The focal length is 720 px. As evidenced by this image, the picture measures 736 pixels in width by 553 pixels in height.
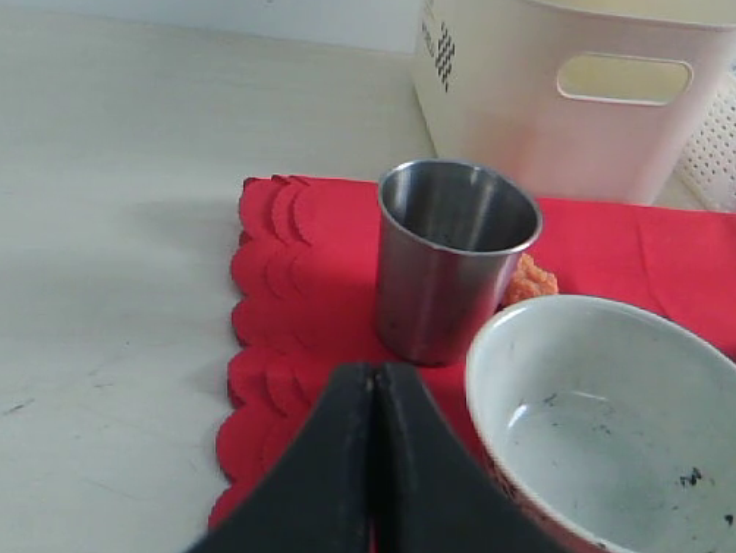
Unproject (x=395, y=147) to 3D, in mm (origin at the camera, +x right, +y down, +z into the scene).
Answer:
(20, -95, 525)

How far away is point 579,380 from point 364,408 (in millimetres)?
251

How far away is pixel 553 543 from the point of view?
7.2 centimetres

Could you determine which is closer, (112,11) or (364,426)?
(364,426)

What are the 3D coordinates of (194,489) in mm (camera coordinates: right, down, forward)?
(-68, 83, 292)

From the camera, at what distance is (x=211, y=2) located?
0.628 metres

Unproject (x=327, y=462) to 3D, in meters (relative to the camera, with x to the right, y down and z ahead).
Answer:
(-0.005, 0.021, 0.086)

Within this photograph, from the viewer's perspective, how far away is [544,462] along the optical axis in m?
0.313

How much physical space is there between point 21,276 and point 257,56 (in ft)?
1.043

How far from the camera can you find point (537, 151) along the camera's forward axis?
0.447 m

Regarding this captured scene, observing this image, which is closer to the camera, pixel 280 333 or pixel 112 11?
pixel 280 333

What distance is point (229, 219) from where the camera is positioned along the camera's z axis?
42.9 centimetres

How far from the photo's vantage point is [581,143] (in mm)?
443

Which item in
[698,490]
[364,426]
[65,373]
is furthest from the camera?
[65,373]

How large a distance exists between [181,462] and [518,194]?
189mm

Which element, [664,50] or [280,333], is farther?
[664,50]

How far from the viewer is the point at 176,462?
30.0 centimetres

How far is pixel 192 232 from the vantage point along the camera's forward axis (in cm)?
41.6

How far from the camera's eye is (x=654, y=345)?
1.031 ft

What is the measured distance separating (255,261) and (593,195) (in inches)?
9.07

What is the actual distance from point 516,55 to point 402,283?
0.576 feet

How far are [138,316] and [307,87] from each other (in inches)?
11.37

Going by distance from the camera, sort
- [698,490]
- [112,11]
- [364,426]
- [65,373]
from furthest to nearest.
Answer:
1. [112,11]
2. [65,373]
3. [698,490]
4. [364,426]
